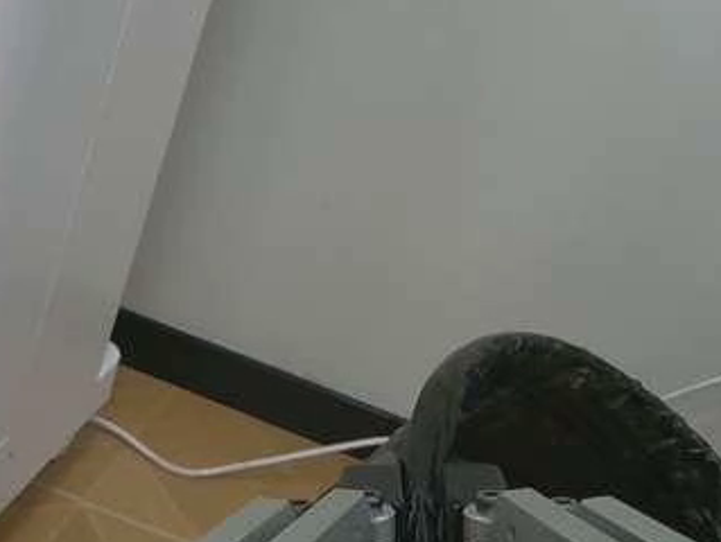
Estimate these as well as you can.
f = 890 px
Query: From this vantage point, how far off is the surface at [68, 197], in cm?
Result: Roughly 49.5 cm from the viewpoint.
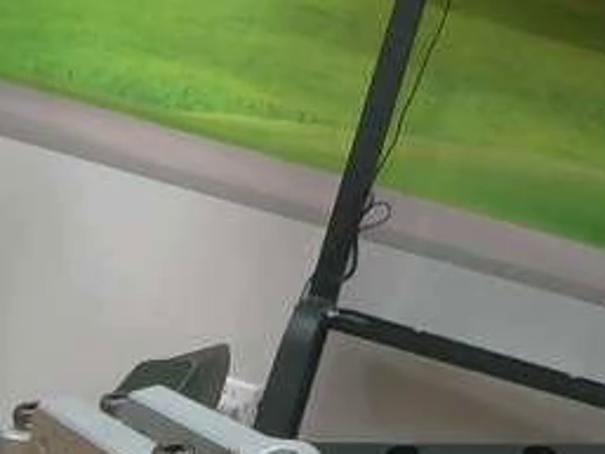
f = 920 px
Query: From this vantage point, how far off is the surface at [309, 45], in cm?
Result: Roughly 144.9 cm from the viewpoint.
